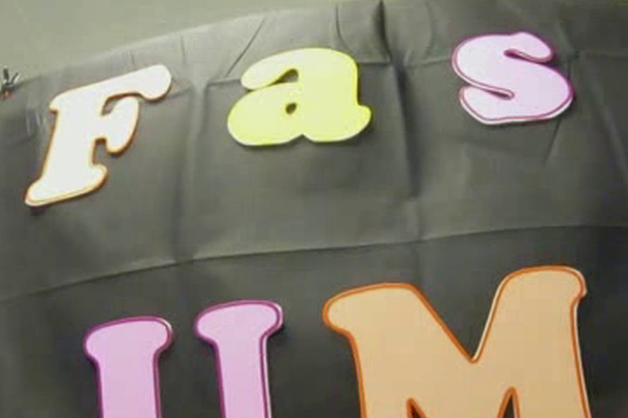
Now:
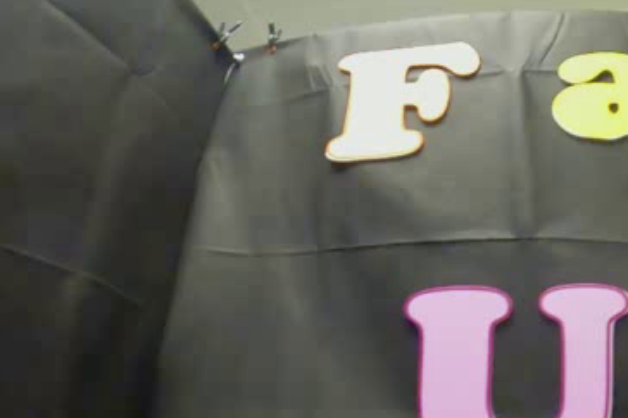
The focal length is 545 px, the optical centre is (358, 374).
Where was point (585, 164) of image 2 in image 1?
[253, 174]
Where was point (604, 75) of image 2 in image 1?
[288, 74]
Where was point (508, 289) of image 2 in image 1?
[169, 316]
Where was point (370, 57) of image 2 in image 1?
[76, 94]
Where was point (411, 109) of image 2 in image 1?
[100, 142]
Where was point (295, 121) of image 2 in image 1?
[11, 168]
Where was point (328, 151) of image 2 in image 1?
[28, 196]
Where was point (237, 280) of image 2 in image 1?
out of view
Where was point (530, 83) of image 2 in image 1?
[212, 97]
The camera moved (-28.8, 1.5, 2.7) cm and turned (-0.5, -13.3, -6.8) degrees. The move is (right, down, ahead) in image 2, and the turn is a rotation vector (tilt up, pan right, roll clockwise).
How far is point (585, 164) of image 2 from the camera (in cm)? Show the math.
Same point in image 1: (253, 174)
Lens distortion: too large to triangulate
Depth by eye ≈ 73.2 cm
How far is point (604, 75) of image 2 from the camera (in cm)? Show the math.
Same point in image 1: (288, 74)
Lens distortion: too large to triangulate
Depth by eye ≈ 74.3 cm
